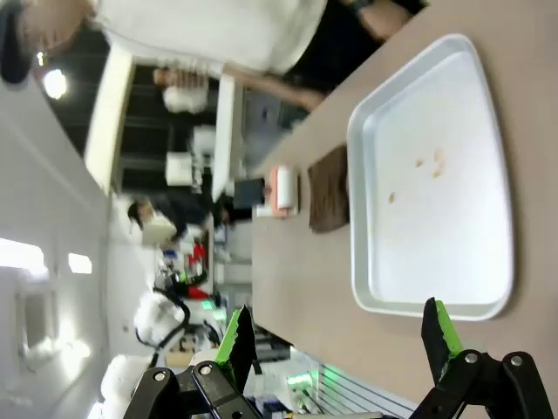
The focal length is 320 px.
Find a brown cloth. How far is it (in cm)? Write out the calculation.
Pixel: (326, 174)
Edges: (327, 154), (329, 230)
Span in the image = √((329 − 327)² + (230 − 154)²) = 76 px
Physical span ≈ 16.4 cm
Depth = focal length × physical span / span in the image = 320 × 16.4 / 76 = 69.1 cm
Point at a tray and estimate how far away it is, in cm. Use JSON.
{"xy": [432, 229], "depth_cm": 38.7}
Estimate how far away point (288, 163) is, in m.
0.913
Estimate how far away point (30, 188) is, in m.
2.348
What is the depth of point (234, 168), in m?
2.029
